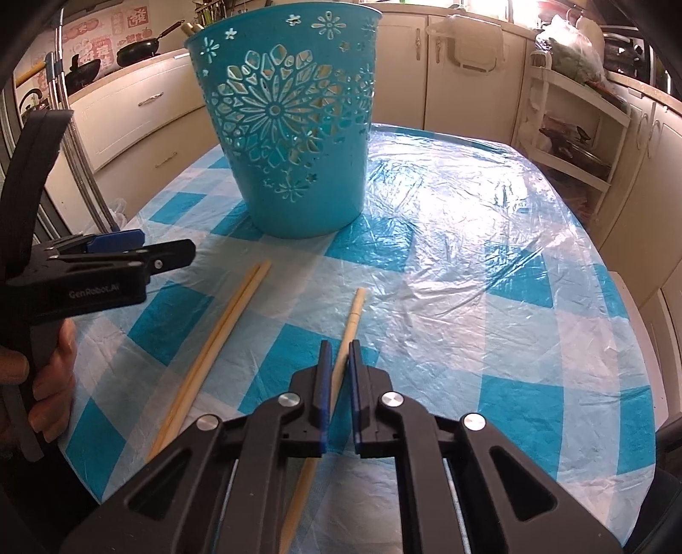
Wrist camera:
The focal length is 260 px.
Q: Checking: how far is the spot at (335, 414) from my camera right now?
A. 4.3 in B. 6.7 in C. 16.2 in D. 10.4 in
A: A
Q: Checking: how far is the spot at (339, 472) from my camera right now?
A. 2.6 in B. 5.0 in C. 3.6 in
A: C
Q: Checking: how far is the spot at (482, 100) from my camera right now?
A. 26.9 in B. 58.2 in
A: A
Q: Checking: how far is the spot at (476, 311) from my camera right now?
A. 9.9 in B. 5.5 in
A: B
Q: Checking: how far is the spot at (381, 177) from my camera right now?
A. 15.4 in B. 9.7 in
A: B
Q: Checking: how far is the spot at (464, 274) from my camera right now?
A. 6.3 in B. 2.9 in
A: A
